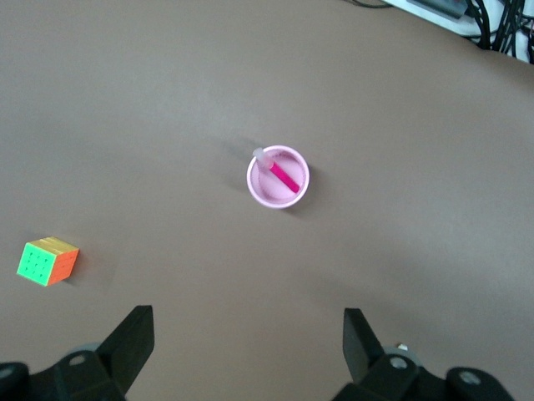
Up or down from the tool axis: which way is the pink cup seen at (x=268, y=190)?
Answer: up
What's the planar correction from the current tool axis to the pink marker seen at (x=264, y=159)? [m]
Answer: 0.002 m right, 0.100 m up
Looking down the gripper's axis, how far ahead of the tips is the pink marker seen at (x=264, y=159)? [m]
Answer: 0.308 m
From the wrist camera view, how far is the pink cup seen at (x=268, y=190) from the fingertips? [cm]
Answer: 40.7 cm
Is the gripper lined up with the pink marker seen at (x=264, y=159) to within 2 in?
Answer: no
